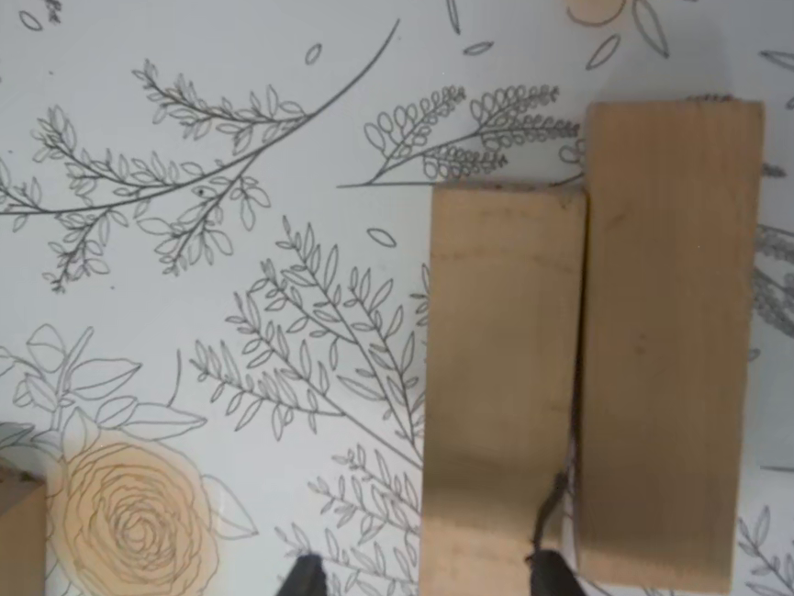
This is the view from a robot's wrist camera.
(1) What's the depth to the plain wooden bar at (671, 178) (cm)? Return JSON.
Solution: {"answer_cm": 9.6}
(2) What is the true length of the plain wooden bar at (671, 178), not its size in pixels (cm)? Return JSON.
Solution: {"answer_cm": 7.5}
